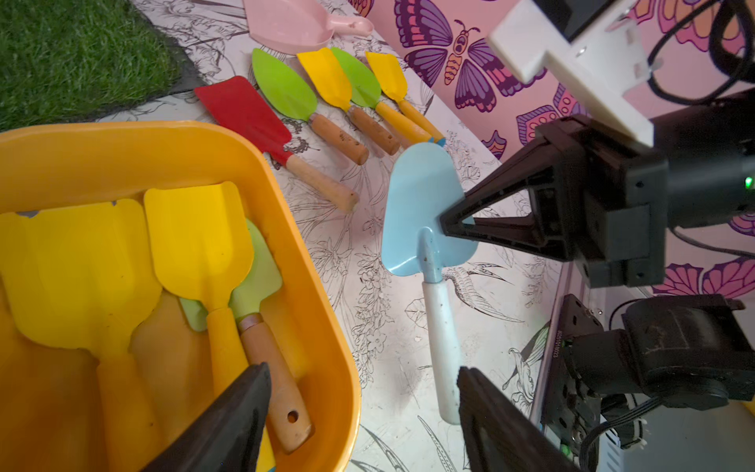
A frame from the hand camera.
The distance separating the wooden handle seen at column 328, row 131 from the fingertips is 27.3 centimetres.
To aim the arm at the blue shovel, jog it 4.1 centimetres right and 3.0 centimetres up.
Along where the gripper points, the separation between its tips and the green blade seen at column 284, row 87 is 31.2 centimetres.
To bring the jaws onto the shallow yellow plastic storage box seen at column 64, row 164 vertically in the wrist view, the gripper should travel 4.7 centimetres up.
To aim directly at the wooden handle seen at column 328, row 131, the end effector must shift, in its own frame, up.
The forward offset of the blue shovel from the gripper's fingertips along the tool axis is 10.8 centimetres.
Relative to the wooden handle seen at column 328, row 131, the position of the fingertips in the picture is lower.
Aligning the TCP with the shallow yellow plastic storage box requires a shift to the left.
